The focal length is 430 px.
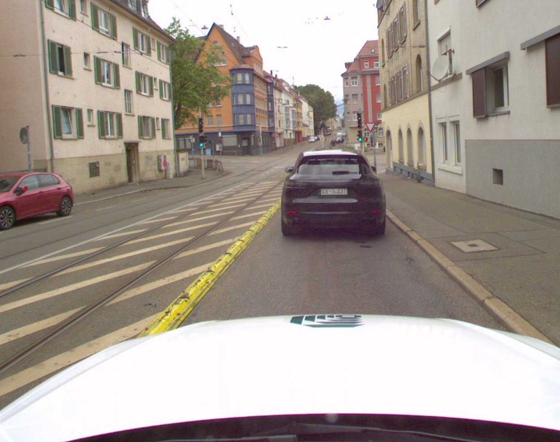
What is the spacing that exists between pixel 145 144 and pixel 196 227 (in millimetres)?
22030

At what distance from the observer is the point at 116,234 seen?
31.5 feet

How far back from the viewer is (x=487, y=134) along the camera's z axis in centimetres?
1061

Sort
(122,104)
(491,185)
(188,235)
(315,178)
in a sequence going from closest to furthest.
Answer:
(315,178) → (188,235) → (491,185) → (122,104)

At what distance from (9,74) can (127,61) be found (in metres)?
9.29

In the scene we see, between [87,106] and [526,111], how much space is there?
69.7 feet

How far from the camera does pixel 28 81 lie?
63.1ft

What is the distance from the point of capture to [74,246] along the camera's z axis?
27.6 ft

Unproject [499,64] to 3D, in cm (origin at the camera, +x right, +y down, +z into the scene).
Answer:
(552, -383, 996)

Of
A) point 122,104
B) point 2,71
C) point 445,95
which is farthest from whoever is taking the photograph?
point 122,104

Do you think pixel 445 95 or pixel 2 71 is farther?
pixel 2 71

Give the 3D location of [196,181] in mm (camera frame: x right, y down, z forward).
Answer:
(-5445, -2704, 29525)

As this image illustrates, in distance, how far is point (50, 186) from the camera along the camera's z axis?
14.0m

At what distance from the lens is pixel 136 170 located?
2907 cm

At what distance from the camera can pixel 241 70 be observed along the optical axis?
6917 cm

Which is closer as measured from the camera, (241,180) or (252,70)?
(241,180)

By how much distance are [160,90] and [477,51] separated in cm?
2646

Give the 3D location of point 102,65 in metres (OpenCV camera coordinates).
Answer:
(-9.97, -8.73, 24.60)

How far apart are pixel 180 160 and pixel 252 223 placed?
95.9 feet

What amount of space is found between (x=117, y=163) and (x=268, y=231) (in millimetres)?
19718

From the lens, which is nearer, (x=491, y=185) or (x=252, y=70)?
(x=491, y=185)

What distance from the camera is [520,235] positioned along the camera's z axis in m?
6.72

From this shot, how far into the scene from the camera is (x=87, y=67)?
75.4 ft
